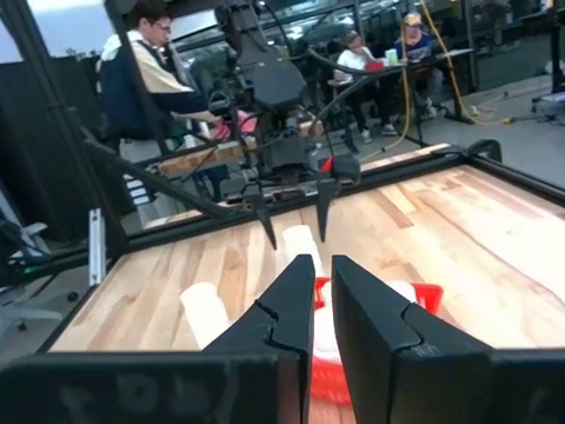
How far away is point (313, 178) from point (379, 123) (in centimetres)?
471.3

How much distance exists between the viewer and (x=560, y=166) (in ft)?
9.149

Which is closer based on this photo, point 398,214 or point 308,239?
point 308,239

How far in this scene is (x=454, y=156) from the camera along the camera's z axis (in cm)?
77.4

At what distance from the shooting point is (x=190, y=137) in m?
2.031

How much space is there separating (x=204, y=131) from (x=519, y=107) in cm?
423.9

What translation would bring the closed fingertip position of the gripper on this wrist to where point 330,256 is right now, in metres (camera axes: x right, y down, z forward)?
(0.056, 0.047, 0.454)

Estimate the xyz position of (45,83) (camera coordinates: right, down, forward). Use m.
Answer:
(-0.412, -0.224, 0.671)

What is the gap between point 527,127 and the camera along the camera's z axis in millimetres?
3887

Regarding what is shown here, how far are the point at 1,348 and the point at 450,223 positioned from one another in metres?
2.623

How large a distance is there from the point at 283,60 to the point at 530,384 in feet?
1.558

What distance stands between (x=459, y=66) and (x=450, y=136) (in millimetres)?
1117

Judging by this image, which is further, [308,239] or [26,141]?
[26,141]

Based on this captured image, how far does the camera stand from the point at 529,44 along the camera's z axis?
4809 mm

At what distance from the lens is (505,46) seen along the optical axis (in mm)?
4692

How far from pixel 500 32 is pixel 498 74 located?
21.67 inches

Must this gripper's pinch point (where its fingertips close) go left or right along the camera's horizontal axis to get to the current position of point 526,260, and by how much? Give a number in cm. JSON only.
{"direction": "right", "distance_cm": 26.4}

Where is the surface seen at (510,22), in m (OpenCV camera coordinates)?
(2.820, -2.337, 4.605)

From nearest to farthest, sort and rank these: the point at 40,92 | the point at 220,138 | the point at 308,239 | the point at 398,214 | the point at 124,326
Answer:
the point at 308,239 < the point at 124,326 < the point at 398,214 < the point at 40,92 < the point at 220,138

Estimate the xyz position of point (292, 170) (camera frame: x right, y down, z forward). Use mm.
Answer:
(13, -54, 501)

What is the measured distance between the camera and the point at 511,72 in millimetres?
4982

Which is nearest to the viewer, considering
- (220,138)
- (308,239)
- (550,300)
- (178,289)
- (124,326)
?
(550,300)

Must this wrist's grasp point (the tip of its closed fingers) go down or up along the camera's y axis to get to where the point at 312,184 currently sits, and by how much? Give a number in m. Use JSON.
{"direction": "up", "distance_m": 0.055}

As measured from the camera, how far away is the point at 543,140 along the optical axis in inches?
133.77

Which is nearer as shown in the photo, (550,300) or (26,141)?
(550,300)

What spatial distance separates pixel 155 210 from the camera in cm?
190.7

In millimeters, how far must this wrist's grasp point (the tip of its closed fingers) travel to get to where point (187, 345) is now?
388
